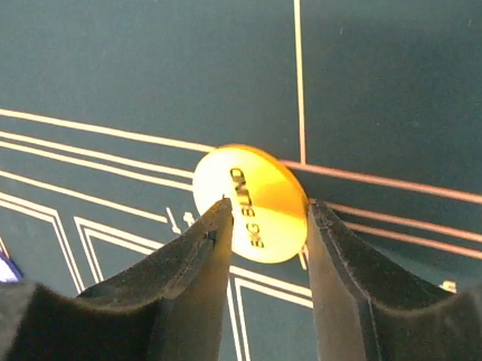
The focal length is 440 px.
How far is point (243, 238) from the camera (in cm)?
17.1
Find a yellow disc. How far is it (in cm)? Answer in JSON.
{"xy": [266, 195], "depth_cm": 15.5}
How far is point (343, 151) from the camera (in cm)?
13.6
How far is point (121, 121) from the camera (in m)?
0.178
